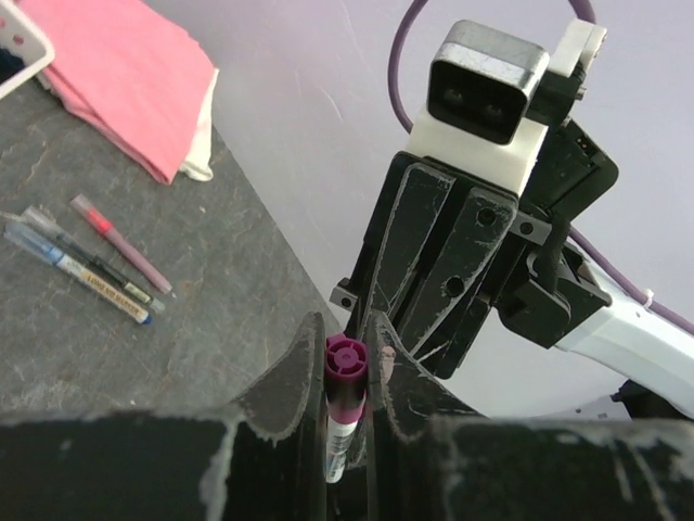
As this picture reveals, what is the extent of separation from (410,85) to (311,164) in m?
0.187

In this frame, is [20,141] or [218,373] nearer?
[20,141]

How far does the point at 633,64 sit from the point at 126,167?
0.627m

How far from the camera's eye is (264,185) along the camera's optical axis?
753mm

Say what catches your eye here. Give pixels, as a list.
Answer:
- magenta cap [345, 373]

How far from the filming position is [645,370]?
36.4 centimetres

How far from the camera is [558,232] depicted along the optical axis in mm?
288

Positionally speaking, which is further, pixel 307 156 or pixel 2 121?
pixel 307 156

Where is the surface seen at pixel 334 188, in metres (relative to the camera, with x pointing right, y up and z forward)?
(-0.020, 0.113, 0.734)

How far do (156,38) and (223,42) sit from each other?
138mm

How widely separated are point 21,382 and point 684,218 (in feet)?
2.550

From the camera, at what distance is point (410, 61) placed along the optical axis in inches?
25.51

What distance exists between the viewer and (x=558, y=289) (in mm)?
308

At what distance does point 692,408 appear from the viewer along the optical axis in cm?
38.4

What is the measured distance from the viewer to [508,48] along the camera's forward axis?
0.181 m

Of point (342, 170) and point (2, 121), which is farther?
point (342, 170)

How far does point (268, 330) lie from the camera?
1.951 feet

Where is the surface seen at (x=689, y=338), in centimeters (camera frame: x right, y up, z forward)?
(27.2, -6.2, 36.5)
